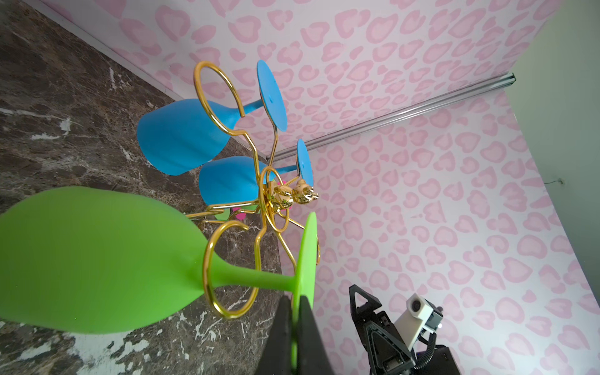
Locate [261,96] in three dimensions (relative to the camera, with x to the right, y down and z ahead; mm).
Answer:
(-32, -89, 219)

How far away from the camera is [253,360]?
573mm

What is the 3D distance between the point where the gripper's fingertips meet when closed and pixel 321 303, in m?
0.876

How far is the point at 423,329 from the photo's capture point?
387 mm

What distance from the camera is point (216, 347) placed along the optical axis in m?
0.470

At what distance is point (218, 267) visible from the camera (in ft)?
0.374

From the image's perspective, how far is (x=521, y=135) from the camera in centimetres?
72.2

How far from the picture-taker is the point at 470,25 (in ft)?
1.755

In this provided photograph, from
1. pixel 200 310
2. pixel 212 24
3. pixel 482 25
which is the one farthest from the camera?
pixel 482 25

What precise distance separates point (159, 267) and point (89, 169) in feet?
1.085

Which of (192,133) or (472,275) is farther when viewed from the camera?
(472,275)

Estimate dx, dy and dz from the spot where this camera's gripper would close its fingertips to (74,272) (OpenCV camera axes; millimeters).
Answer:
(-103, -13, 6)

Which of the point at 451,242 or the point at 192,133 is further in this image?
the point at 451,242

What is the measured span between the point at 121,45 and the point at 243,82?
0.254 metres

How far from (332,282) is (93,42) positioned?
938 mm

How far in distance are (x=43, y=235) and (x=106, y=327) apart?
0.172 ft

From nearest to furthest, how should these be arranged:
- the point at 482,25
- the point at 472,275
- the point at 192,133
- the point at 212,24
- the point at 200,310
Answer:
the point at 192,133 → the point at 212,24 → the point at 200,310 → the point at 482,25 → the point at 472,275

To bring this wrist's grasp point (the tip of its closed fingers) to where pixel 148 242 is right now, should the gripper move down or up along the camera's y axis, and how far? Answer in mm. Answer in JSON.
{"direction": "up", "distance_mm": 24}

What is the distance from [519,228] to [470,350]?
40.4 cm

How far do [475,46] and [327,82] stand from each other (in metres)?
0.433

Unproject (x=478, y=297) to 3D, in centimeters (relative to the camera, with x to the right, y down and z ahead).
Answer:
(62.3, 34.3, 69.7)

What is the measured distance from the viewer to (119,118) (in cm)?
38.4

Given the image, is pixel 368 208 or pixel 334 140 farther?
pixel 334 140

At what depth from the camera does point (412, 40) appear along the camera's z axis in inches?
21.46

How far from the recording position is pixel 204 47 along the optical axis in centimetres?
45.1

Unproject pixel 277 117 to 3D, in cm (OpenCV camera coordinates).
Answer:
(-1.7, -7.7, 24.4)

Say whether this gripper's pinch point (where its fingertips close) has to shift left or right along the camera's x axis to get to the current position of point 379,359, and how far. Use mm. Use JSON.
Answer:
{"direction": "right", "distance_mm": 142}
